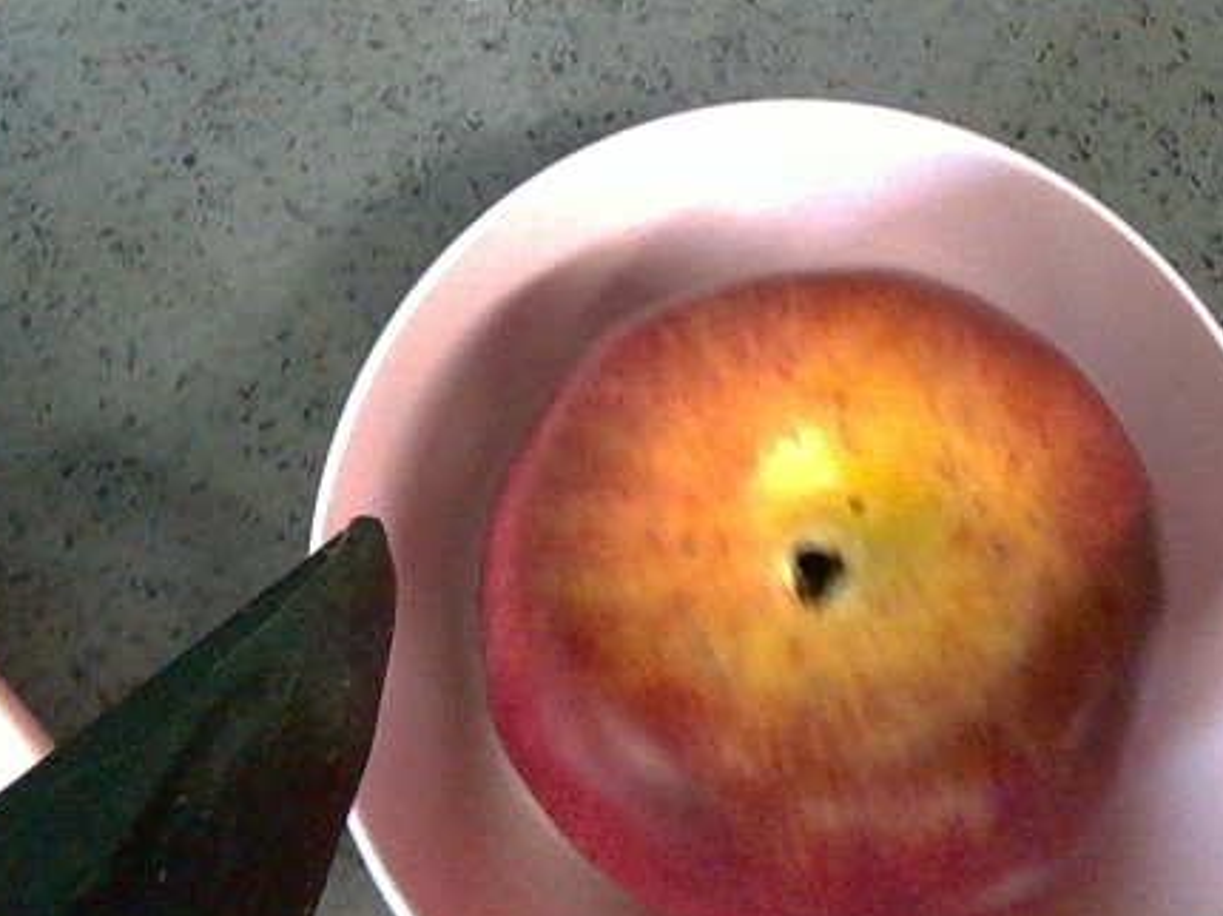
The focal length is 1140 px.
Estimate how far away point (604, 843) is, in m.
0.103
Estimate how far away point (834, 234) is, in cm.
15.9
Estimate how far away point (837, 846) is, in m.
0.098
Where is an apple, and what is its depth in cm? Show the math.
Location: (823, 610)
Opposite edges: (494, 522), (1134, 692)
Size in the image = √((1134 - 494)² + (692 - 522)²) = 662 px
Actual size ≈ 6.5 cm
Distance from the camera = focal length · actual size / size in the image = 1140 · 6.5 / 662 = 11.2 cm
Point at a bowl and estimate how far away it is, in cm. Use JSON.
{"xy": [684, 206], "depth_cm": 15.0}
